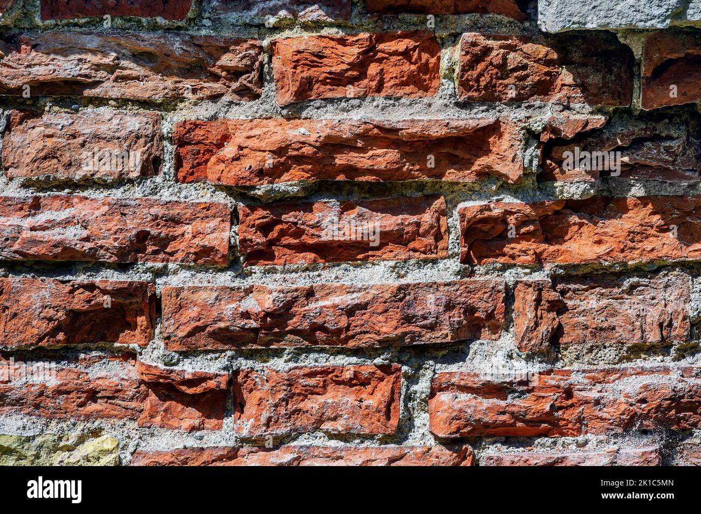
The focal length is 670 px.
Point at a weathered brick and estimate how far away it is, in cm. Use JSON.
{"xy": [347, 149], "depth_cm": 47.9}
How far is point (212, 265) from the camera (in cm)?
48.7
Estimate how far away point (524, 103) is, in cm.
48.5
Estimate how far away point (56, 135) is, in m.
0.484
